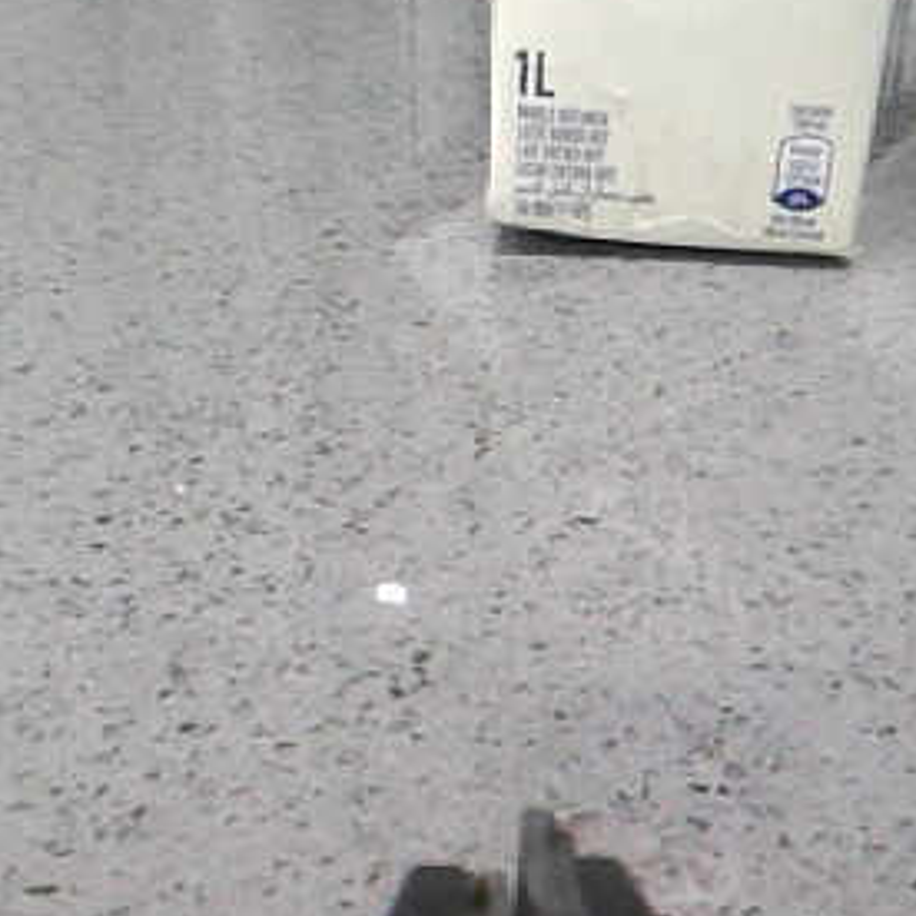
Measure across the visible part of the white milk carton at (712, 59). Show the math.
Real size ~ 7.1 cm
Opposite edges: (492, 54), (880, 63)
Size in pixels = sqrt((880 - 492)**2 + (63 - 54)**2) = 388 px
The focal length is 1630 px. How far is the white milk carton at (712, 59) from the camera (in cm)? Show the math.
Depth = focal length * real size / size in pixels = 1630 * 7.1 / 388 = 29.8 cm
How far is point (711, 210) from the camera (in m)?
0.316
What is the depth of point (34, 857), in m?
0.185
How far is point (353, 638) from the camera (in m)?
0.218
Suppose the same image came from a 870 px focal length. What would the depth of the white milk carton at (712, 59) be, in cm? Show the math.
Depth = focal length * real size / size in pixels = 870 * 7.1 / 388 = 15.9 cm
